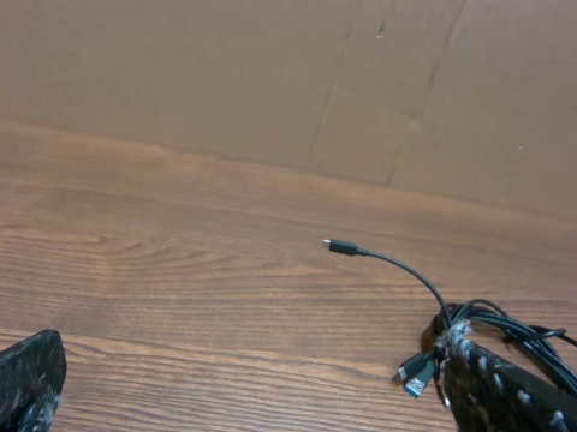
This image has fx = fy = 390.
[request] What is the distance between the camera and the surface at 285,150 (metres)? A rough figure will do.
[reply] 0.61
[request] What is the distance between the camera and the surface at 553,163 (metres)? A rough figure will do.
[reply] 0.68
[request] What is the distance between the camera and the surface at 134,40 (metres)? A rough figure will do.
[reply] 0.50
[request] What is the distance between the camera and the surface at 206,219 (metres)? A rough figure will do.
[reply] 0.44
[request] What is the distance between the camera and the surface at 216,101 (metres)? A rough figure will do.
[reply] 0.55
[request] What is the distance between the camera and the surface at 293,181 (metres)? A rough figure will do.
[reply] 0.59
